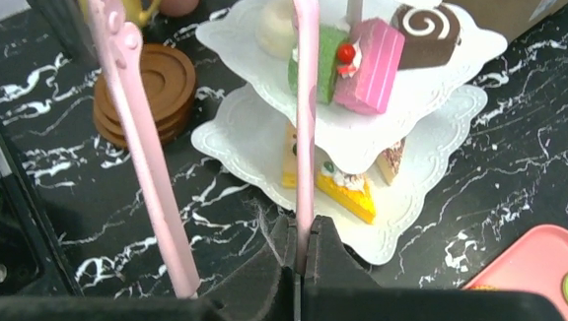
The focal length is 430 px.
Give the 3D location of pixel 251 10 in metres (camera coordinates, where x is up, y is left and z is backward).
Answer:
(0.133, 0.027, -0.388)

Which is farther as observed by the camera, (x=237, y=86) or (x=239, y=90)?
(x=237, y=86)

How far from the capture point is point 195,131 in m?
0.468

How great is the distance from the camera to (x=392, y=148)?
0.431 m

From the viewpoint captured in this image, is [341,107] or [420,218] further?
[420,218]

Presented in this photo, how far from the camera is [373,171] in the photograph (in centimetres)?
45.5

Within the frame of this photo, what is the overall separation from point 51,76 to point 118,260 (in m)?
0.256

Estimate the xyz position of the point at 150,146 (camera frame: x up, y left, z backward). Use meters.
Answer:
(0.004, 0.040, -0.136)

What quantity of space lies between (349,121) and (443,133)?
0.591ft

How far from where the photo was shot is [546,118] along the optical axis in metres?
0.479

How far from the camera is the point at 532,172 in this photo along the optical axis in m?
0.450

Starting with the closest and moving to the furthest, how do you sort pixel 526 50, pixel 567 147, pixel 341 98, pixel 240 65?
pixel 341 98
pixel 240 65
pixel 567 147
pixel 526 50

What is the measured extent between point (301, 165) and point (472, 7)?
42.0 cm

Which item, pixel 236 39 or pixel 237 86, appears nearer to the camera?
pixel 236 39

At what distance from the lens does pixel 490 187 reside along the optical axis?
44.5cm

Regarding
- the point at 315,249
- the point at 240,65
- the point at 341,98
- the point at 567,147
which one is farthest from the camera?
the point at 567,147

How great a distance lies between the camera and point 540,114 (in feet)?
1.580

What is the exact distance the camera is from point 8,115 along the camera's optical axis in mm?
525

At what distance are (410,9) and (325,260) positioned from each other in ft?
0.997

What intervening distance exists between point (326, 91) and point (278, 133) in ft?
0.547

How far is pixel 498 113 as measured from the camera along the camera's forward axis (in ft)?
1.595

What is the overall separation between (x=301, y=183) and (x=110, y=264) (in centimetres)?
36.3

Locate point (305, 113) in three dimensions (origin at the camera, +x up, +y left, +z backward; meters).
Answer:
(0.014, -0.007, -0.134)
